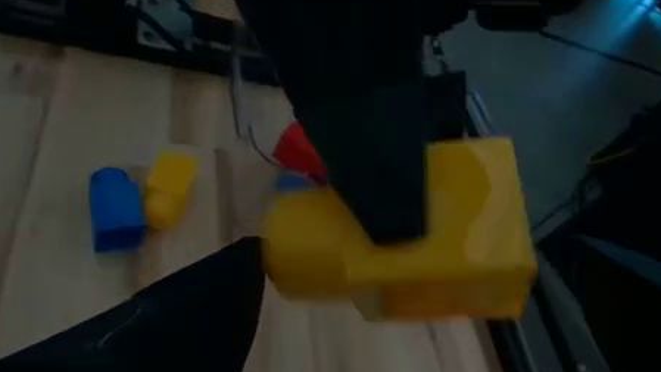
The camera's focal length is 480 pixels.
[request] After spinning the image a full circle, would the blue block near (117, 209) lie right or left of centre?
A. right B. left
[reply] B. left
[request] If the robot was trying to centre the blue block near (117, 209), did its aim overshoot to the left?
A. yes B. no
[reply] B. no
